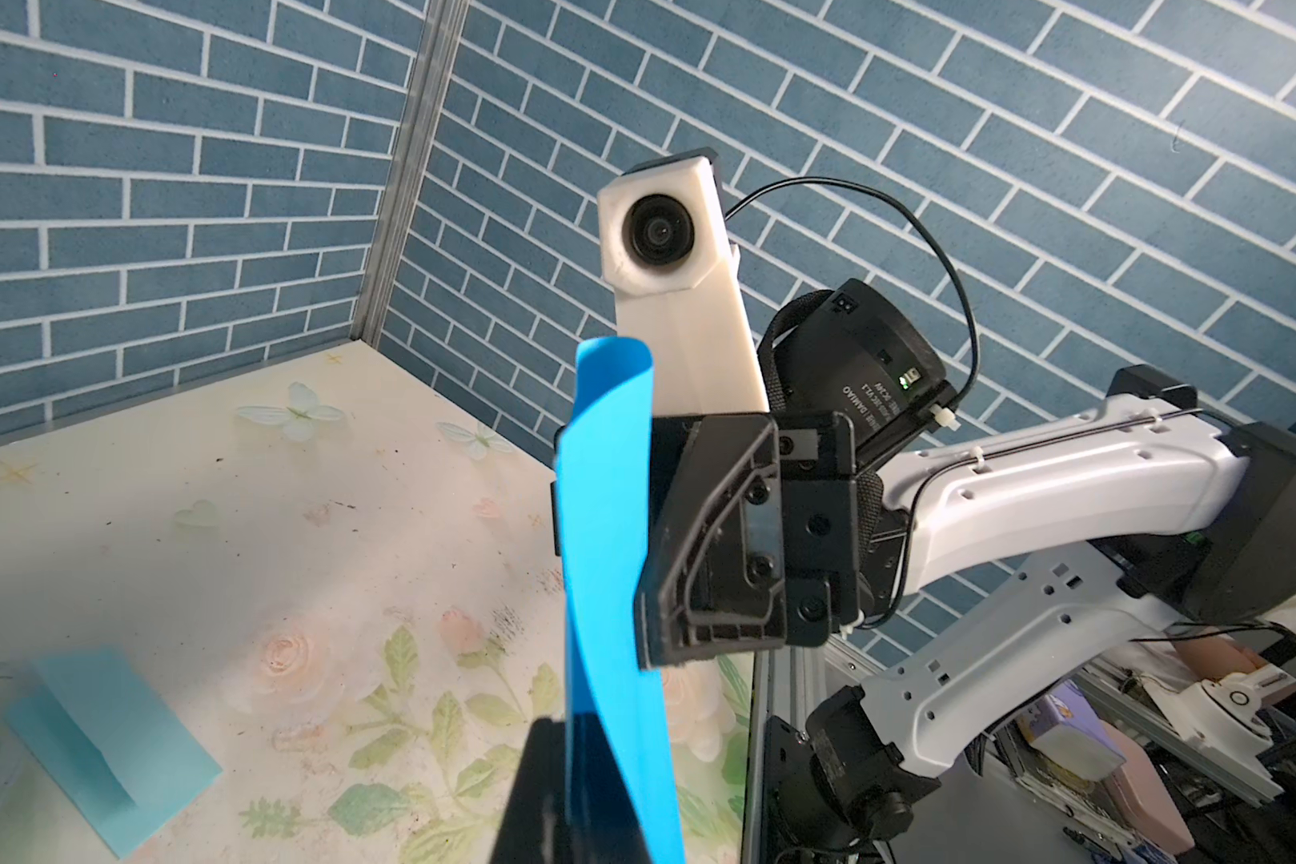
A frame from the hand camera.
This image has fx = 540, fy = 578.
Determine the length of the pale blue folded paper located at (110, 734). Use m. The actual length of the pale blue folded paper located at (110, 734) is close to 0.137 m.
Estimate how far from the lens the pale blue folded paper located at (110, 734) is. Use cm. The pale blue folded paper located at (110, 734) sits 34.1 cm from the camera.
